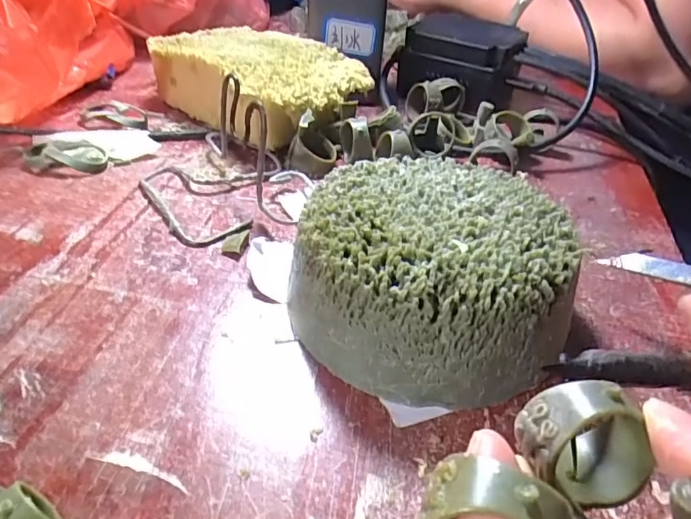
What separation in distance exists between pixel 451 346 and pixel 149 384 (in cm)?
10.2

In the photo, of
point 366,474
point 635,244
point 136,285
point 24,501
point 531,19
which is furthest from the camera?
point 531,19

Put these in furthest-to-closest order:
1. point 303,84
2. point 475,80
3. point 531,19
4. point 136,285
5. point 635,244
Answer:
point 531,19
point 475,80
point 303,84
point 635,244
point 136,285

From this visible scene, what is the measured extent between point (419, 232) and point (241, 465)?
0.304 feet

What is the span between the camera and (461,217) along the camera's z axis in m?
0.18

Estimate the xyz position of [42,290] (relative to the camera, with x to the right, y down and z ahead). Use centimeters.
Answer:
(-12.3, 1.3, 21.0)

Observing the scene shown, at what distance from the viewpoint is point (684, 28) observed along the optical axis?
0.39 metres

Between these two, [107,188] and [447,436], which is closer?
[447,436]

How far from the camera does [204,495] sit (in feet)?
0.48

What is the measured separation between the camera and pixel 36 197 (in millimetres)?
264

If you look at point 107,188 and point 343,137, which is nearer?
point 107,188

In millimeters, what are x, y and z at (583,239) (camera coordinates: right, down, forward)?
(120, -10, 261)

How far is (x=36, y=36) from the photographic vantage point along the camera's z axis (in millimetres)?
272

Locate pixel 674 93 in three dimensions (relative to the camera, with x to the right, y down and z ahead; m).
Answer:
(0.262, -0.132, 0.413)

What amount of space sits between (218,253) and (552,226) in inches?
5.58

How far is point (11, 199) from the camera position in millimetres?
263

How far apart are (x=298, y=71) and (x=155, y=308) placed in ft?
0.59

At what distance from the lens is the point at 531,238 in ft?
0.58

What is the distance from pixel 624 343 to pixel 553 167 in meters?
0.15

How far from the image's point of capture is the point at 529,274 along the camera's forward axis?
16.4 cm

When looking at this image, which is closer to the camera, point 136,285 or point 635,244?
point 136,285

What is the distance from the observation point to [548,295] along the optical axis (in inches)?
6.45

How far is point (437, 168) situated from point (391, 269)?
7.5cm
